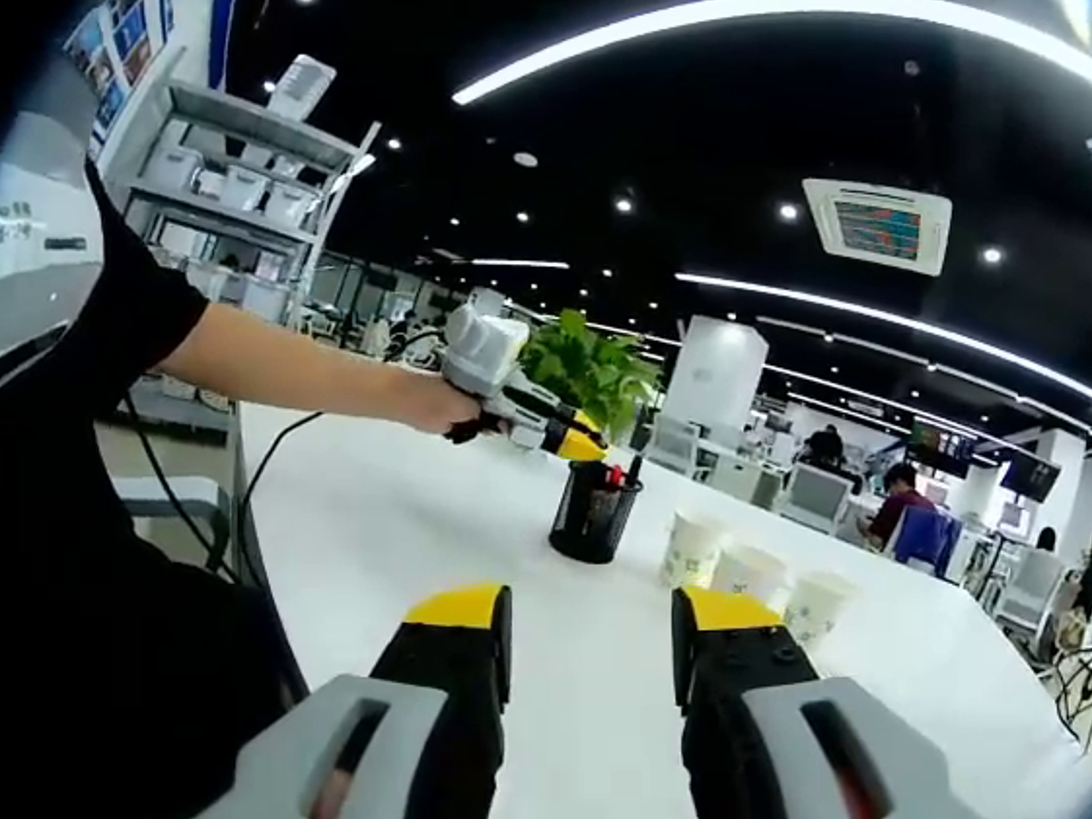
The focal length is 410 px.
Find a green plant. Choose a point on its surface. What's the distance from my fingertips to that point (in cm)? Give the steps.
Where the fingertips would meet: pixel (610, 573), depth ≈ 12.8 cm
Green plant: pixel (596, 372), depth ≈ 84.4 cm
Ahead = object depth - fingertip depth = 84.4 - 12.8 = 71.6 cm
Right of the fingertips ≈ 3.0 cm
Down from the fingertips ≈ -12.5 cm
Straight-line distance = sqrt(ahead^2 + right^2 + down^2) = sqrt(71.6^2 + 3.0^2 + (-12.5)^2) = 72.7 cm
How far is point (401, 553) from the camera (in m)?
0.316
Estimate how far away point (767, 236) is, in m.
3.208
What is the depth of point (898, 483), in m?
2.093
